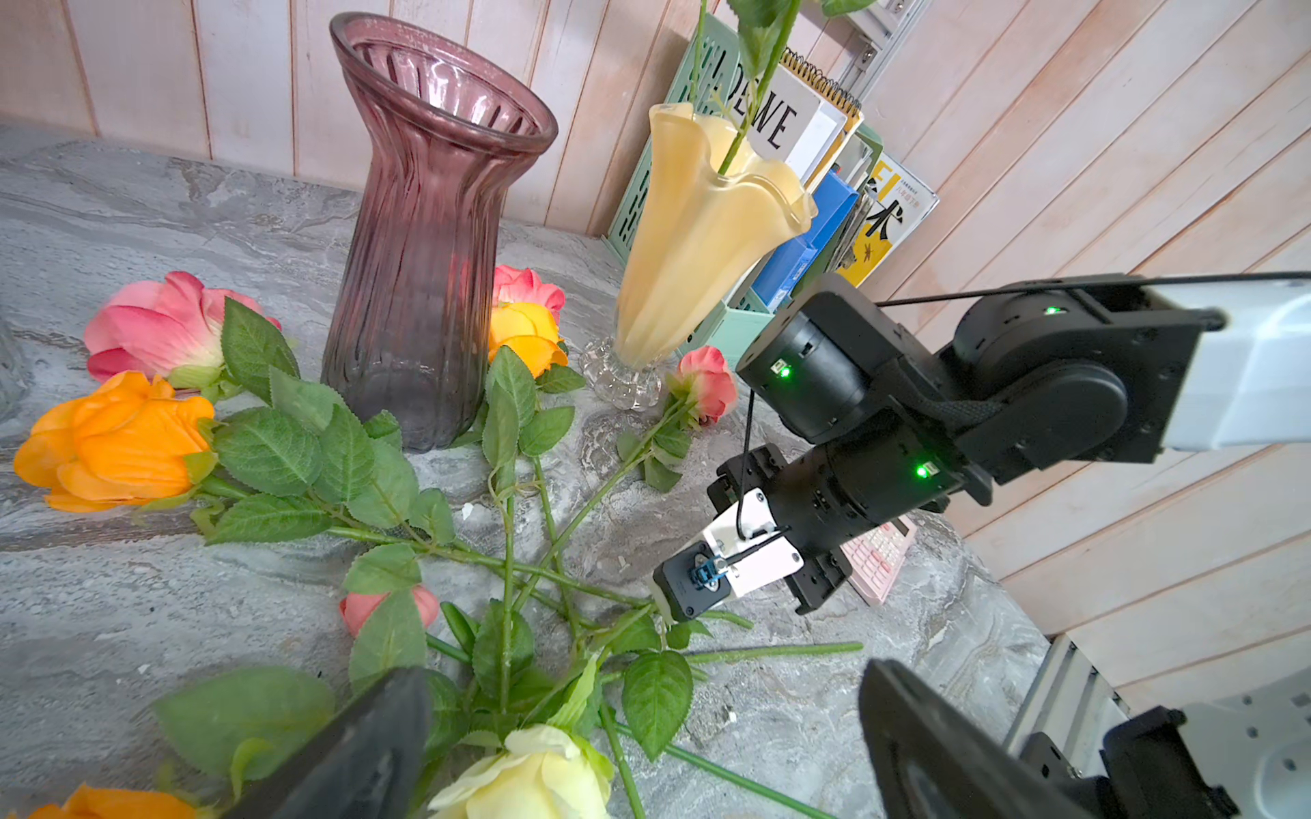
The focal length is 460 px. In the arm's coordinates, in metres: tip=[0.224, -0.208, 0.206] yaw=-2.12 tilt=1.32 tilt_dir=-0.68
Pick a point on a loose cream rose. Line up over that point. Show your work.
Loose cream rose: pixel (532, 773)
Where the gripper would land: (512, 786)
Gap right in the image ≈ 0.007 m
Gap up in the image ≈ 0.004 m
Image right, in the arm's axes = (cos(yaw), sin(yaw)) = (cos(-2.12), sin(-2.12)) = (-0.522, -0.853)
Image up, in the arm's axes = (-sin(yaw), cos(yaw)) = (0.853, -0.522)
Move = gap right × image right + gap up × image up = 0.007 × (-0.522, -0.853) + 0.004 × (0.853, -0.522) = (0.000, -0.008) m
New position = tip + move = (0.224, -0.208) + (0.000, -0.008) = (0.224, -0.216) m
Length of the move = √(0.000² + (-0.008)²) = 0.008 m
Lined up to begin with (within 0.02 m)? 0.008 < 0.02, so yes
